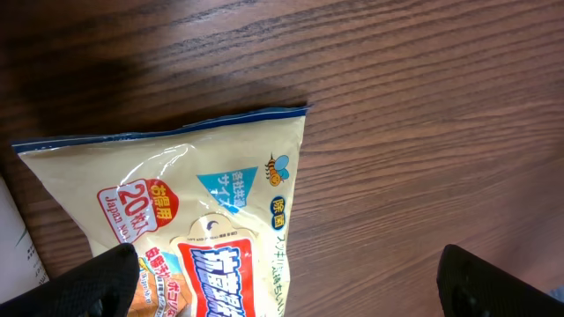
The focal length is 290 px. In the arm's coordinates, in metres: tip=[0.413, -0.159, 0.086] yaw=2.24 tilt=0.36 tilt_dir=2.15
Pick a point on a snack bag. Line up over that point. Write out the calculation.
Snack bag: at (181, 192)
Spot straight below the gripper: (238, 170)
Gap right in the picture ≈ -0.030 m
Gap up in the picture ≈ -0.007 m
Picture right, in the arm's axes = (cos(yaw), sin(yaw)) = (cos(2.24), sin(2.24)) = (-0.620, 0.784)
Picture up, in the arm's axes = (-sin(yaw), cos(yaw)) = (-0.784, -0.620)
Move = gap right × picture right + gap up × picture up = -0.030 × (-0.620, 0.784) + (-0.007) × (-0.784, -0.620) = (0.024, -0.019) m
Target = tip + move = (0.413, -0.159) + (0.024, -0.019) = (0.437, -0.178) m
Distance to move = √(0.024² + (-0.019)²) = 0.031 m
Lined up already (within 0.02 m)? 0.031 ≥ 0.02, so no
